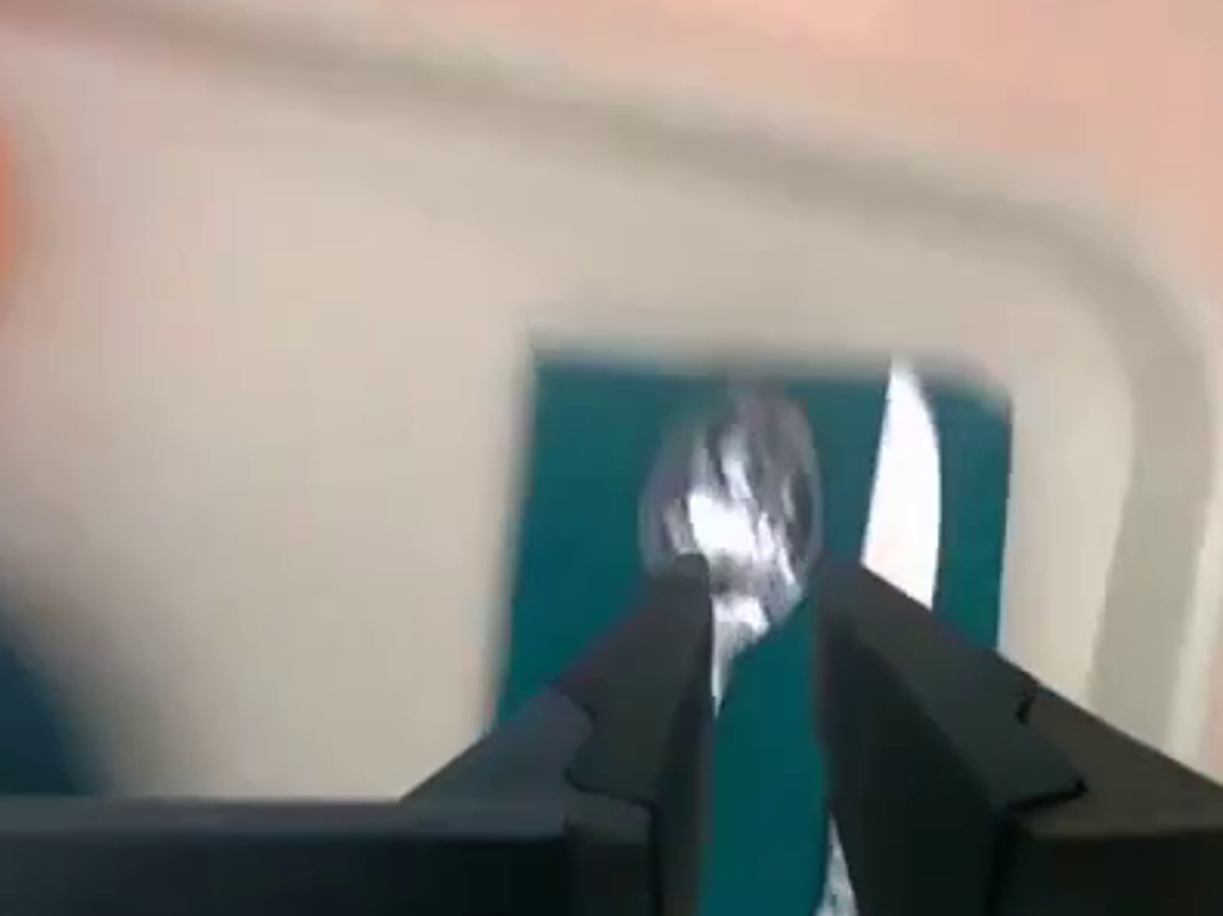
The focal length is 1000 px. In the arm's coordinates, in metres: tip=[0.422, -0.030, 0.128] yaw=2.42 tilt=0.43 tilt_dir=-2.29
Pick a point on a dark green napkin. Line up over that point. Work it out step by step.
Dark green napkin: pixel (614, 403)
Spot straight below the gripper: (701, 569)
Gap right in the image: about -0.021 m
Gap up in the image: about 0.041 m
Image right, in the arm's axes = (cos(yaw), sin(yaw)) = (cos(2.42), sin(2.42)) = (-0.751, 0.661)
Image up, in the arm's axes = (-sin(yaw), cos(yaw)) = (-0.661, -0.751)
Move = gap right * image right + gap up * image up = -0.021 * (-0.751, 0.661) + 0.041 * (-0.661, -0.751) = (-0.011, -0.045) m
Target = tip + move = (0.422, -0.030) + (-0.011, -0.045) = (0.411, -0.075) m
Length of the move = sqrt((-0.011)^2 + (-0.045)^2) = 0.046 m
Lined up already (within 0.02 m)? 0.046 >= 0.02, so no
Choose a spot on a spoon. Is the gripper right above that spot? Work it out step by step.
Spoon: pixel (732, 487)
Spot straight below the gripper: (701, 569)
Gap right in the image: about 0.008 m
Gap up in the image: about 0.020 m
Image right, in the arm's axes = (cos(yaw), sin(yaw)) = (cos(2.42), sin(2.42)) = (-0.751, 0.661)
Image up, in the arm's axes = (-sin(yaw), cos(yaw)) = (-0.661, -0.751)
Move = gap right * image right + gap up * image up = 0.008 * (-0.751, 0.661) + 0.020 * (-0.661, -0.751) = (-0.019, -0.010) m
Target = tip + move = (0.422, -0.030) + (-0.019, -0.010) = (0.403, -0.040) m
Length of the move = sqrt((-0.019)^2 + (-0.010)^2) = 0.021 m
Lined up (within 0.02 m)? 0.021 >= 0.02, so no
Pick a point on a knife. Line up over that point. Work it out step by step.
Knife: pixel (902, 518)
Spot straight below the gripper: (701, 569)
Gap right in the image: about 0.049 m
Gap up in the image: about 0.012 m
Image right, in the arm's axes = (cos(yaw), sin(yaw)) = (cos(2.42), sin(2.42)) = (-0.751, 0.661)
Image up, in the arm's axes = (-sin(yaw), cos(yaw)) = (-0.661, -0.751)
Move = gap right * image right + gap up * image up = 0.049 * (-0.751, 0.661) + 0.012 * (-0.661, -0.751) = (-0.045, 0.023) m
Target = tip + move = (0.422, -0.030) + (-0.045, 0.023) = (0.377, -0.007) m
Length of the move = sqrt((-0.045)^2 + 0.023^2) = 0.051 m
Lined up already (within 0.02 m)? 0.051 >= 0.02, so no
